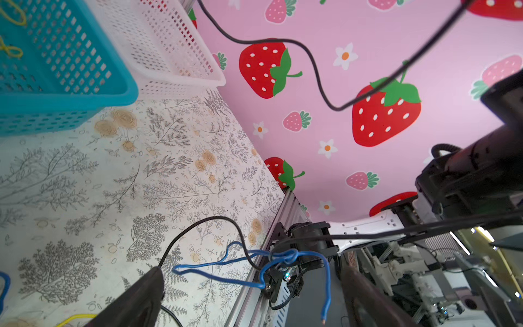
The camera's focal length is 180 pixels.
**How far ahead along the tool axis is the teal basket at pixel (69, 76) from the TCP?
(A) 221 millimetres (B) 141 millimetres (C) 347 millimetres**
A

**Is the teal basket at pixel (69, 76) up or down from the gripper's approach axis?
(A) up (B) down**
A

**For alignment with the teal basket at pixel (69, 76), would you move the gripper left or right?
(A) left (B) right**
A

